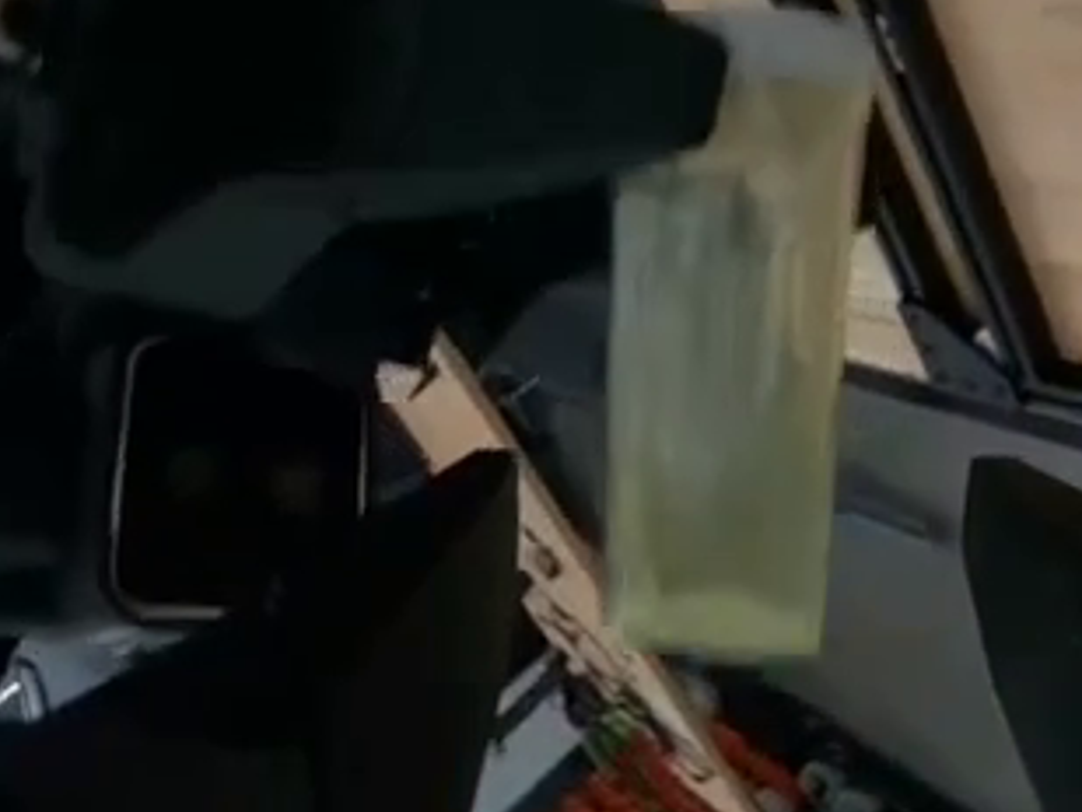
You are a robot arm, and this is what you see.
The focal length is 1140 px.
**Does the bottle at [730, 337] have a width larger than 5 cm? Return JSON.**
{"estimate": false}

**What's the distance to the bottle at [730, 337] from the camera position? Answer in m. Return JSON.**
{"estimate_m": 0.126}

